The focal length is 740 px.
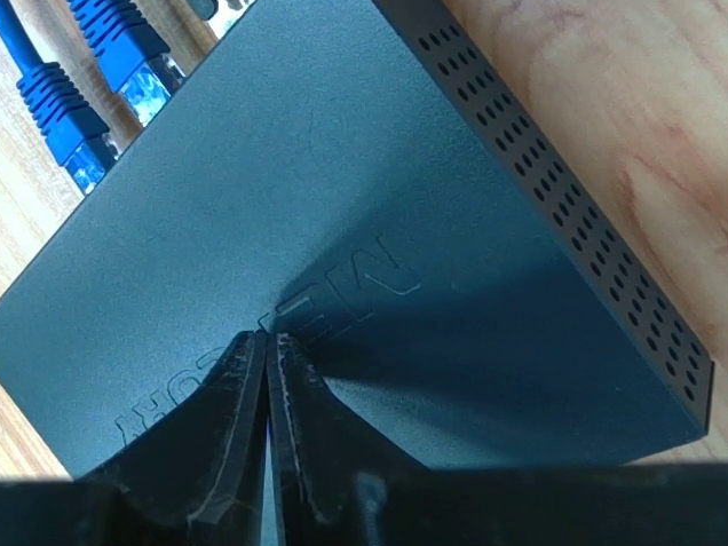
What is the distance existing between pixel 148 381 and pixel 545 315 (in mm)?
95

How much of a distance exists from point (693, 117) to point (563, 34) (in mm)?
25

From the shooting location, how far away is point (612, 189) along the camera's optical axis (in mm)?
136

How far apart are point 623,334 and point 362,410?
5.2cm

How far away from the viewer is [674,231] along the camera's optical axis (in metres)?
0.14

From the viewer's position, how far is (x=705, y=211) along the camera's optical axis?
0.13 metres

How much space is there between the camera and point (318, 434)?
0.301 ft

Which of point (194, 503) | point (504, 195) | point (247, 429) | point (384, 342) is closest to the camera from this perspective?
point (194, 503)

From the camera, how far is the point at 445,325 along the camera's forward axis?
0.429 feet

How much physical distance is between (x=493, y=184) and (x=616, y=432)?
0.05m

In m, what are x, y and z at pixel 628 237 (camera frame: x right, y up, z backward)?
(0.047, 0.006, -0.139)

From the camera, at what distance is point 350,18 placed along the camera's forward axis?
115 mm

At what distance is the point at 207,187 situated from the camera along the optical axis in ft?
0.46

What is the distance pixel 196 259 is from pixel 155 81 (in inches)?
1.46

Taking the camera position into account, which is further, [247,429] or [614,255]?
[614,255]

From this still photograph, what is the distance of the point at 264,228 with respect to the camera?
13.8 cm

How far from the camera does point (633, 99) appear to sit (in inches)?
5.07

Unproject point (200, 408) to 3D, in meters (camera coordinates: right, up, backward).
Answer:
(-0.023, -0.019, -0.100)

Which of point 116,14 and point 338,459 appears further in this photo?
point 116,14

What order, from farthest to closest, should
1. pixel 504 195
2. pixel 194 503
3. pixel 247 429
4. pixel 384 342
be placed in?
pixel 384 342 > pixel 504 195 > pixel 247 429 > pixel 194 503

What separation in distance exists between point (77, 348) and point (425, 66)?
11.4 cm

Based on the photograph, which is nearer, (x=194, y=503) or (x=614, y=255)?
(x=194, y=503)

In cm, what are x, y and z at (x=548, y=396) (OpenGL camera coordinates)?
(3.0, -2.1, -12.8)
